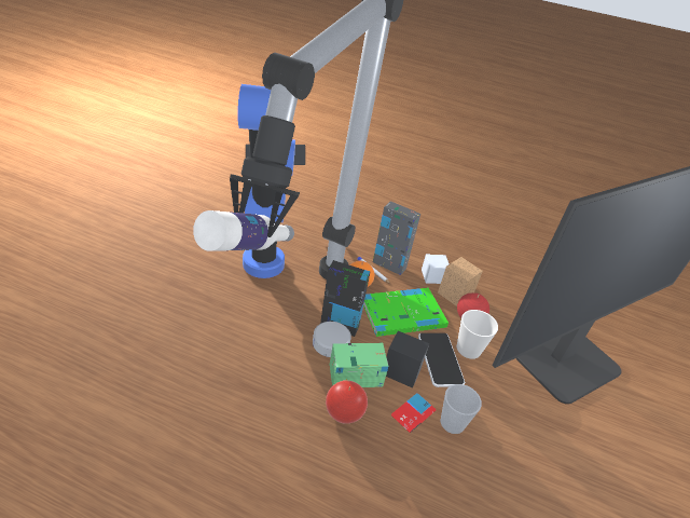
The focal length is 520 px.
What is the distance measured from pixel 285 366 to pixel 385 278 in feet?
1.28

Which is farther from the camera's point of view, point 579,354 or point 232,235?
point 579,354

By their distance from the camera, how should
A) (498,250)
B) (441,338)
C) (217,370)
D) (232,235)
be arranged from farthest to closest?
(498,250), (441,338), (217,370), (232,235)

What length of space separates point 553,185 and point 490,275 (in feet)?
2.22

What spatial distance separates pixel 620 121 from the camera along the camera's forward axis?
2.52 metres

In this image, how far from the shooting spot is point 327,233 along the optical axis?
1.28 metres

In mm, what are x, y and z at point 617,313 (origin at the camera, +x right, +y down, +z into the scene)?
(738, 148, 1399)

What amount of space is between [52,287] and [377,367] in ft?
2.58

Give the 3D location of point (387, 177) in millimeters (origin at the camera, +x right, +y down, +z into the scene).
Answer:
(149, -286, 1812)

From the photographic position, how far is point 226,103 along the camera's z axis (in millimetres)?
2117

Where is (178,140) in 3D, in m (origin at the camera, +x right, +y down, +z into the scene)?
(-0.589, -0.418, 1.825)

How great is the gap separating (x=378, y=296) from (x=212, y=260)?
1.462 feet

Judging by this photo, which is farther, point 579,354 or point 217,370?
point 579,354

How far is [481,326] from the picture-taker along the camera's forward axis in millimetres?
1217

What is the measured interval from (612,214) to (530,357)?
482 millimetres

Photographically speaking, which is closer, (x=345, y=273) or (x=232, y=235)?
(x=232, y=235)

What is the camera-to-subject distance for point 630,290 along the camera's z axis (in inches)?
44.66

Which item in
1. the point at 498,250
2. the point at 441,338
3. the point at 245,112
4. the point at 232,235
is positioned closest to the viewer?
the point at 232,235

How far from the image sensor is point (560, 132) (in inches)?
91.48

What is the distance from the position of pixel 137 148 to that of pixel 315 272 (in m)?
0.84

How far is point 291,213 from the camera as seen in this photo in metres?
1.57

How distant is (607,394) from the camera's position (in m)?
1.18

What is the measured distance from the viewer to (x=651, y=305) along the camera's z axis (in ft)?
4.74
